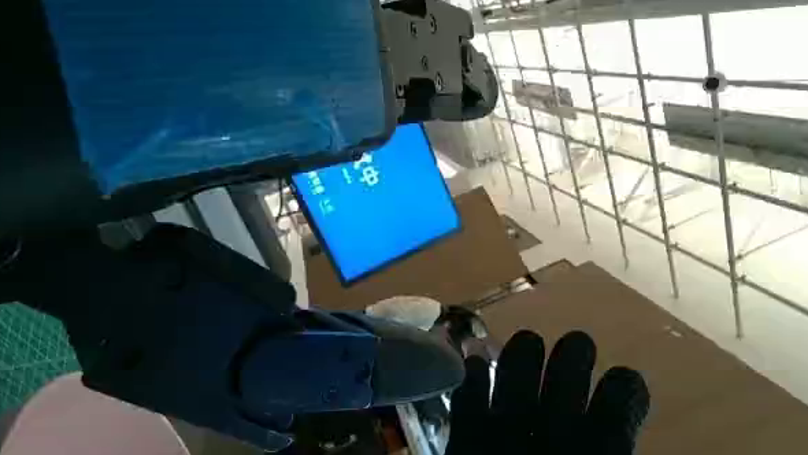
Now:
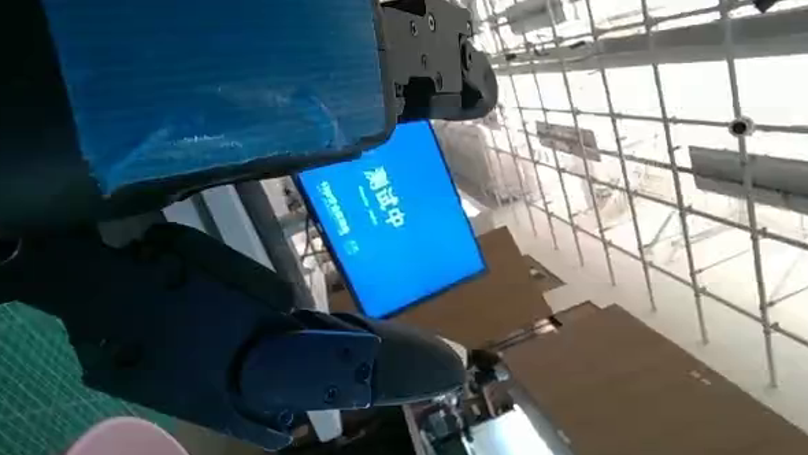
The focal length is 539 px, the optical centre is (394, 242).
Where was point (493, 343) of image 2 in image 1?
[471, 302]
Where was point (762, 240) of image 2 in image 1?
[732, 195]
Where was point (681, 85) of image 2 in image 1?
[656, 41]
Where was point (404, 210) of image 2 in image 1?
[379, 168]
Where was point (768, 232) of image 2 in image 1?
[738, 187]
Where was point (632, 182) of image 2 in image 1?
[607, 141]
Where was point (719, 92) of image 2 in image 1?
[693, 48]
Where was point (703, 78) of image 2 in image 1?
[677, 34]
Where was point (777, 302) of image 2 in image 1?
[745, 255]
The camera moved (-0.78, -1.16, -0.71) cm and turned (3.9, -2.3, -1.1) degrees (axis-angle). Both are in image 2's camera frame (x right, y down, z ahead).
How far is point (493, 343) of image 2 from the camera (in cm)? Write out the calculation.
Same point in image 1: (471, 302)
Lens distortion: small
Without the rotation = (471, 302) rotated by (-3.9, 2.3, 1.1) degrees = (493, 342)
Shift in y = 342 - 343 = -1 px, too small to triangulate
Depth by eye ≈ 389.2 cm
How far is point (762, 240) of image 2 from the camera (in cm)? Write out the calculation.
Same point in image 1: (732, 195)
Lens distortion: small
Without the rotation = (732, 195) rotated by (-3.9, 2.3, 1.1) degrees = (762, 238)
Shift in y = 238 - 240 = -2 px, too small to triangulate
Depth by eye ≈ 298.1 cm
